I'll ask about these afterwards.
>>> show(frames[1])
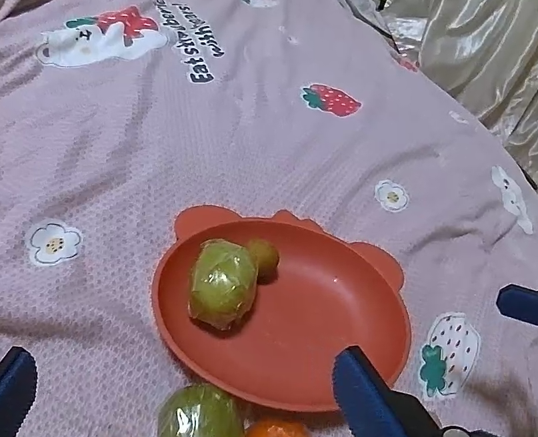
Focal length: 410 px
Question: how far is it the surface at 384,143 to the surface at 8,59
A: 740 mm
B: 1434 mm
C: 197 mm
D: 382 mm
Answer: D

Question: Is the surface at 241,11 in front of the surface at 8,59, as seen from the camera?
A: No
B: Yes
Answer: A

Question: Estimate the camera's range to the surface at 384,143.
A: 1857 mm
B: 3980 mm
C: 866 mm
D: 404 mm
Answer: D

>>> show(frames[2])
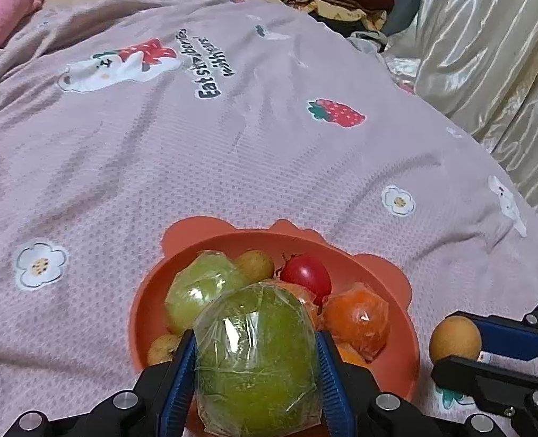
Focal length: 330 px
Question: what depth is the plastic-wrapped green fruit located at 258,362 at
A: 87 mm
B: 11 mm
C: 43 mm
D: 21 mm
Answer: A

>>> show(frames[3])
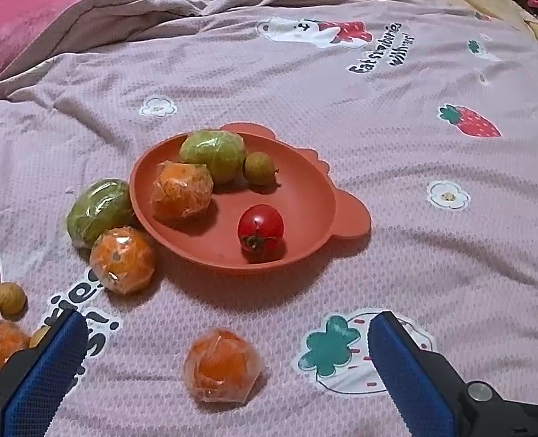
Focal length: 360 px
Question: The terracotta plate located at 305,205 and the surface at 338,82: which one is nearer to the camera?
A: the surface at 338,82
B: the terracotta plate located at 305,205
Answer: B

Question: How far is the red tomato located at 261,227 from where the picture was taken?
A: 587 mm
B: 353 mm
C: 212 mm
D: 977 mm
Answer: C

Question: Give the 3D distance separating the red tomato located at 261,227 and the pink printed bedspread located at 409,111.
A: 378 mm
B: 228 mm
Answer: B

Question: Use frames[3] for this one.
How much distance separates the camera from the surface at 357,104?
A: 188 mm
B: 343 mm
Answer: B

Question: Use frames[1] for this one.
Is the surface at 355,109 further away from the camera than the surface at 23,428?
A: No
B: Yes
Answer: B

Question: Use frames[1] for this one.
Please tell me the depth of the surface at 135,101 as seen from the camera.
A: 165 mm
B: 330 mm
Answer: B

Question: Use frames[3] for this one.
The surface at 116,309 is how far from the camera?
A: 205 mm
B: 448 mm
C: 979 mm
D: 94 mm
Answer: A

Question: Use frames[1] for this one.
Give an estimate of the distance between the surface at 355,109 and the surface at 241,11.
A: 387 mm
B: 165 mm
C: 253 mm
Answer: C

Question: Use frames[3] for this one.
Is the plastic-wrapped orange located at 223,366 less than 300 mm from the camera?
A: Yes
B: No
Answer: A

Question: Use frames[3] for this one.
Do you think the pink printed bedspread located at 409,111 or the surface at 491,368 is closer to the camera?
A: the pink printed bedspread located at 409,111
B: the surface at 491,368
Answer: B

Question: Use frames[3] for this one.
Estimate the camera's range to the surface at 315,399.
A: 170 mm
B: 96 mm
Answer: A

